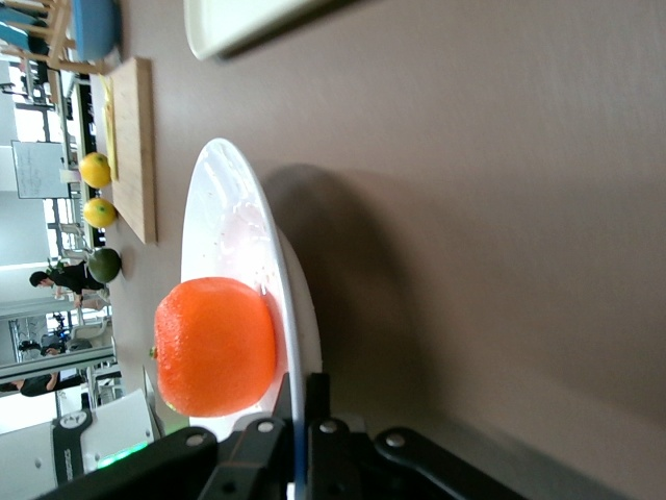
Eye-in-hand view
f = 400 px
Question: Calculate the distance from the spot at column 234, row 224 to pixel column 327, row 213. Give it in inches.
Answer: about 2.7 in

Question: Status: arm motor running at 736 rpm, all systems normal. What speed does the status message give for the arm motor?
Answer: 736 rpm

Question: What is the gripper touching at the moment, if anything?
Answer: The rim of a white dish

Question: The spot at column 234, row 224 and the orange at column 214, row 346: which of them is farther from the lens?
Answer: the spot at column 234, row 224

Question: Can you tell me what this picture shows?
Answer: A sideways view of a table where a black gripper is at the edge of a white dish holding an orange fruit, with a wooden board, yellow fruits and people in the background.

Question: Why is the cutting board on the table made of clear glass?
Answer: It isn't glass; it looks wooden.

